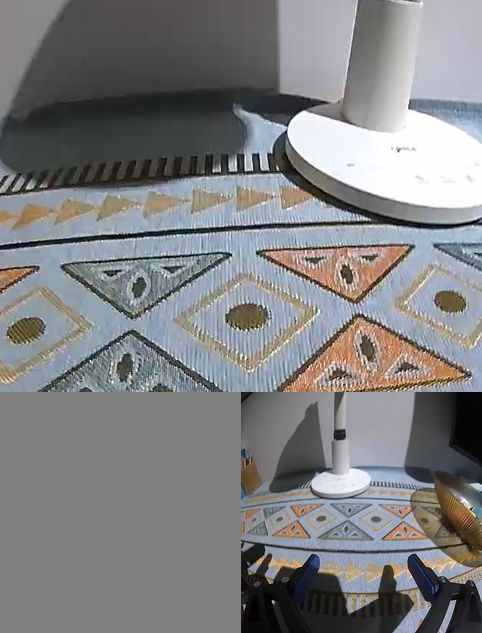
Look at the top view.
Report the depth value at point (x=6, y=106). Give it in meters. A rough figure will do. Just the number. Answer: 0.37
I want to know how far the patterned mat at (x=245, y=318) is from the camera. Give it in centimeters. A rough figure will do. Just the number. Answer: 19
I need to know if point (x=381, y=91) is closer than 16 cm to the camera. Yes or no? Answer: No.
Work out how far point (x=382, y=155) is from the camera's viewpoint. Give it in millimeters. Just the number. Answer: 292
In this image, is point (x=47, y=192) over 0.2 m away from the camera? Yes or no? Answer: Yes.
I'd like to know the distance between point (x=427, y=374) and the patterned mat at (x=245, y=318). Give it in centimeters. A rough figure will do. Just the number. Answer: 8
